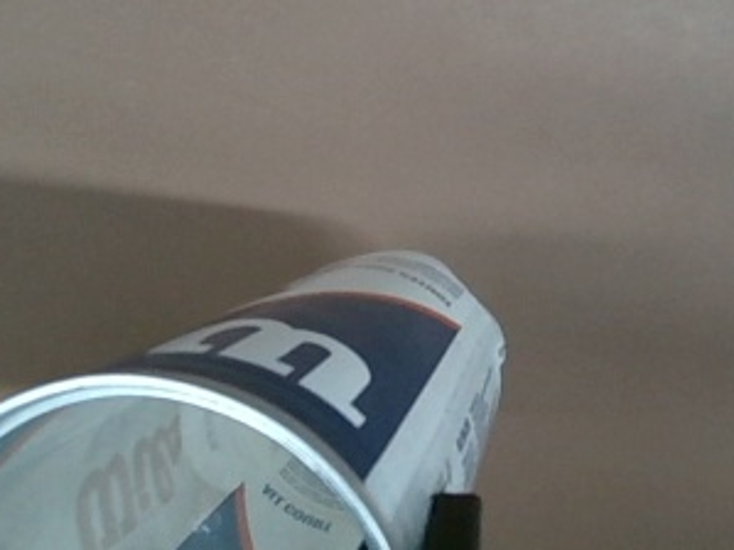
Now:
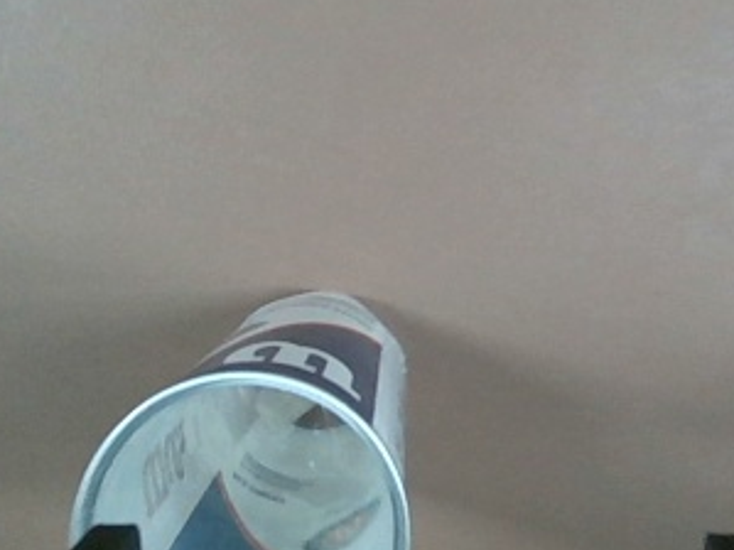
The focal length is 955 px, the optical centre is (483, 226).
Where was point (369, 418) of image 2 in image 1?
moved
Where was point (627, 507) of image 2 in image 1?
[569, 464]
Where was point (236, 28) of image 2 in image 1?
out of view
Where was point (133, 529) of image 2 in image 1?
on the gripper
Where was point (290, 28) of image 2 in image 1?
out of view
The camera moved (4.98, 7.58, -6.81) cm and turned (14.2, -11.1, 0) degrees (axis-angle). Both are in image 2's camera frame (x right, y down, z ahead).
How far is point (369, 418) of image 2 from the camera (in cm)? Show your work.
Same point in image 1: it moved, so can't triangulate
Depth ≈ 23.3 cm
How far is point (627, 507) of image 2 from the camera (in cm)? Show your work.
Same point in image 1: (569, 464)
Lens distortion: small
With the camera's turn undone = (569, 464) rotated by (-14.2, 11.1, 0) degrees = (782, 755)
Disparity in y = 755 - 507 = 248 px
Pixels from centre = 755 - 226 = 529 px
Depth = (focal length * move down - pixels from centre * move ahead) / disparity = (955 * 7.58 - 529 * (-6.81)) / 248 = (7238.9 - (-3602.49)) / 248 = 10841.39 / 248 = 43.7 cm
